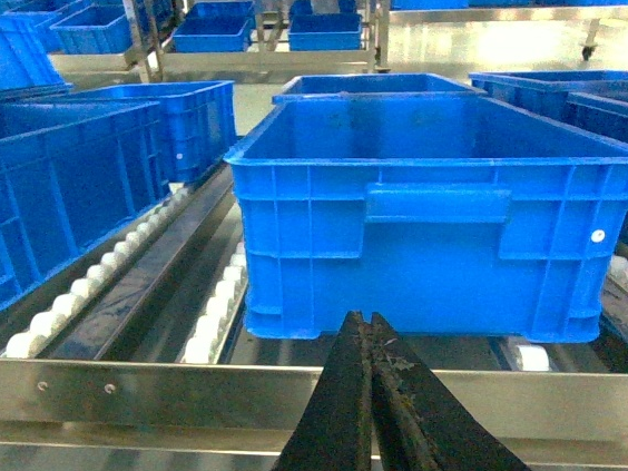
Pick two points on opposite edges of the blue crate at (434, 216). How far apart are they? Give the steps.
Actual size ~ 29.5 cm
Edges: (243, 214), (623, 219)
Size in pixels = sqrt((623 - 243)**2 + (219 - 214)**2) = 380 px
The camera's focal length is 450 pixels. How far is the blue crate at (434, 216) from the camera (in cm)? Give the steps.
Depth = focal length * actual size / size in pixels = 450 * 29.5 / 380 = 34.9 cm
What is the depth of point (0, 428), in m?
0.383
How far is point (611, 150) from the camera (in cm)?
36.0
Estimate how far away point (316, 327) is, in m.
0.398
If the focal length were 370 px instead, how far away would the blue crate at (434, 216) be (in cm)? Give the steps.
Depth = focal length * actual size / size in pixels = 370 * 29.5 / 380 = 28.7 cm
